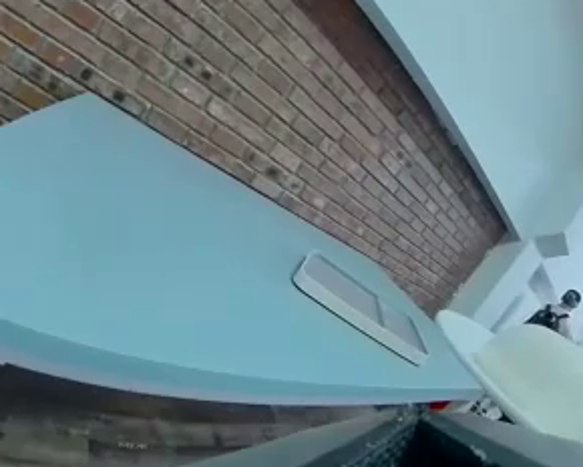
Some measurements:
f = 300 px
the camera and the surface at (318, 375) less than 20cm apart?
no
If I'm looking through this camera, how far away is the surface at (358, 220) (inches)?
50.3in
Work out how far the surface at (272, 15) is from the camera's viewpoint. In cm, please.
85.0cm
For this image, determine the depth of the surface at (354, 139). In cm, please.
110.8cm
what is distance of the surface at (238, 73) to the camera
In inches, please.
35.7in
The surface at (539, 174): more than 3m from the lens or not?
no
